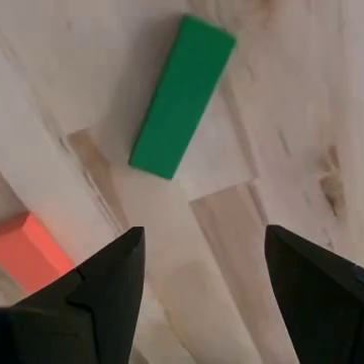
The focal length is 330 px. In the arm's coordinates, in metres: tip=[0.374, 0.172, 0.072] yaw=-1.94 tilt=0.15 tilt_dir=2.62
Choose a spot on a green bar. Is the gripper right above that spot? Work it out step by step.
Green bar: at (182, 97)
Spot straight below the gripper: (201, 144)
Gap right in the picture ≈ -0.010 m
Gap up in the picture ≈ 0.029 m
Picture right, in the arm's axes = (cos(yaw), sin(yaw)) = (cos(-1.94), sin(-1.94)) = (-0.361, -0.933)
Picture up, in the arm's axes = (-sin(yaw), cos(yaw)) = (0.933, -0.361)
Move = gap right × picture right + gap up × picture up = -0.010 × (-0.361, -0.933) + 0.029 × (0.933, -0.361) = (0.031, -0.001) m
Goal = tip + move = (0.374, 0.172) + (0.031, -0.001) = (0.405, 0.171) m
Length of the move = √(0.031² + (-0.001)²) = 0.031 m
Lined up (within 0.02 m)? 0.031 ≥ 0.02, so no
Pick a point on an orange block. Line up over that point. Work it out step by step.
Orange block: at (28, 249)
Spot straight below the gripper: (201, 144)
Gap right in the picture ≈ -0.101 m
Gap up in the picture ≈ -0.058 m
Picture right, in the arm's axes = (cos(yaw), sin(yaw)) = (cos(-1.94), sin(-1.94)) = (-0.361, -0.933)
Picture up, in the arm's axes = (-sin(yaw), cos(yaw)) = (0.933, -0.361)
Move = gap right × picture right + gap up × picture up = -0.101 × (-0.361, -0.933) + (-0.058) × (0.933, -0.361) = (-0.018, 0.115) m
Goal = tip + move = (0.374, 0.172) + (-0.018, 0.115) = (0.356, 0.287) m
Length of the move = √((-0.018)² + 0.115²) = 0.116 m
Lined up before the move (within 0.02 m)? 0.116 ≥ 0.02, so no
